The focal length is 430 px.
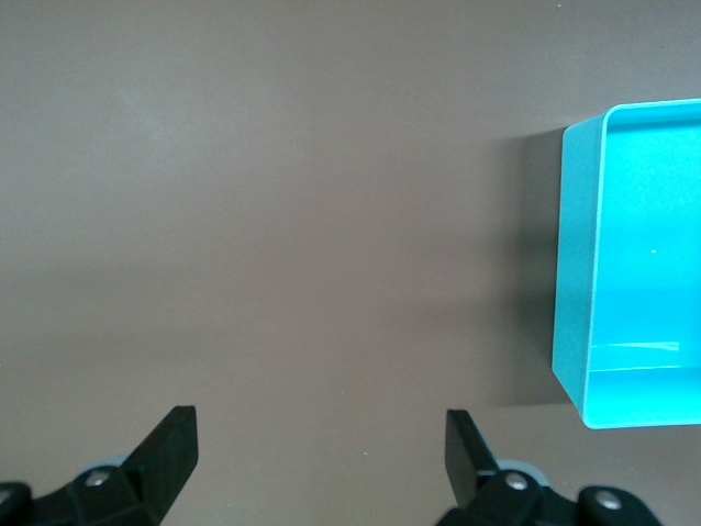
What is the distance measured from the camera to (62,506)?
9.9 centimetres

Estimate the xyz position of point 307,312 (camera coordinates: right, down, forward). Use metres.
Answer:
(-0.053, 0.061, 0.526)

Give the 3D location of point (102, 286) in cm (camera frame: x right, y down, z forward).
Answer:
(-30.8, 2.9, 52.8)

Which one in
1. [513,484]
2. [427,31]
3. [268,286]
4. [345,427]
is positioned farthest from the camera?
[345,427]

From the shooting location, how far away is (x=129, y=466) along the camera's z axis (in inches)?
4.49

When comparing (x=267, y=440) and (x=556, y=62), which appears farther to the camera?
(x=267, y=440)

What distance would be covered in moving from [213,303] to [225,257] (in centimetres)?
6.2

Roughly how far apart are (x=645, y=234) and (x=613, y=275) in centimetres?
5.8

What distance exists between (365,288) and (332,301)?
1.72 inches

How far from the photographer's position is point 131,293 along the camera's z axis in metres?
0.529

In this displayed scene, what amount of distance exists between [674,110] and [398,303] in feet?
1.113

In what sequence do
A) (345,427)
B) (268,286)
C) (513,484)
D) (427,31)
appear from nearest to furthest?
(513,484), (427,31), (268,286), (345,427)

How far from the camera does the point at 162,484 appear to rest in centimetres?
12.3

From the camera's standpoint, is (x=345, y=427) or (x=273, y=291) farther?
(x=345, y=427)

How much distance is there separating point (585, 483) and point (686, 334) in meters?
0.237

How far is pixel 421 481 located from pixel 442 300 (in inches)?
10.20

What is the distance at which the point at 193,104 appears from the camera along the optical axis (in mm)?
477

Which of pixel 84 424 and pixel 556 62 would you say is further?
pixel 84 424

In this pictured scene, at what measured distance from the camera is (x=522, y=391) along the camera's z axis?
1.771 ft

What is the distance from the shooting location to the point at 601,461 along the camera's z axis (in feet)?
1.832

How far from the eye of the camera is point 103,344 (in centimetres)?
54.5

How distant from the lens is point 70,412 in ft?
1.868

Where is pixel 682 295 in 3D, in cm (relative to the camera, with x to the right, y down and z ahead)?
(39.8, 4.0, 50.1)
